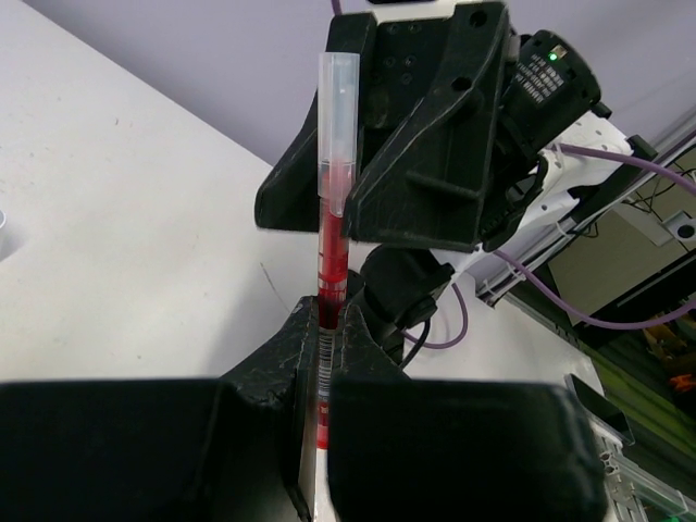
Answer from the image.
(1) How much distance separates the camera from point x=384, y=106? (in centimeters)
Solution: 19.9cm.
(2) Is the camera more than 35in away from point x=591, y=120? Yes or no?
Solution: No.
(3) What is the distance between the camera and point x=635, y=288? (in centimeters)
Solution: 291.6cm.
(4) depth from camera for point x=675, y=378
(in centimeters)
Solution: 359.0cm.
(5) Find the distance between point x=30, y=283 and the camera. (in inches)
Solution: 13.8in.
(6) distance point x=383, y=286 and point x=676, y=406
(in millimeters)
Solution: 4062mm.
